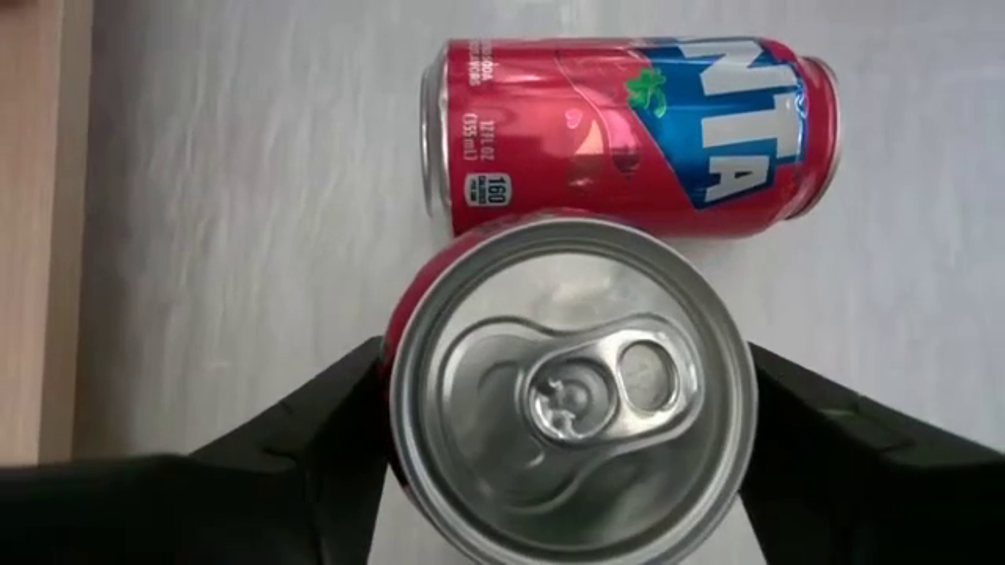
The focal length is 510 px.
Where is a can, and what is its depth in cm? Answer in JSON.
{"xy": [671, 134], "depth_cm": 14.0}
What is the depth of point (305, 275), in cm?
19.8
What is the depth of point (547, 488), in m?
0.08
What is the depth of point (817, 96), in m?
0.14
